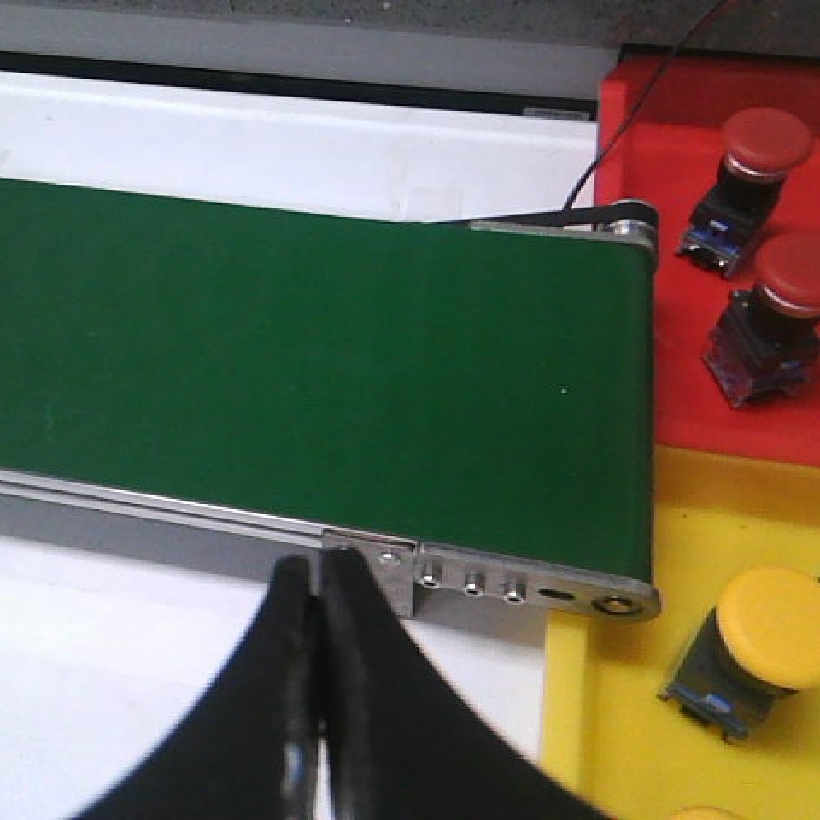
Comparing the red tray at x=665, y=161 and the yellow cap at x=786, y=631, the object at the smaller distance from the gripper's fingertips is the yellow cap.
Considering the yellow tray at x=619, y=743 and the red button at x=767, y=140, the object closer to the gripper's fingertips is the yellow tray.
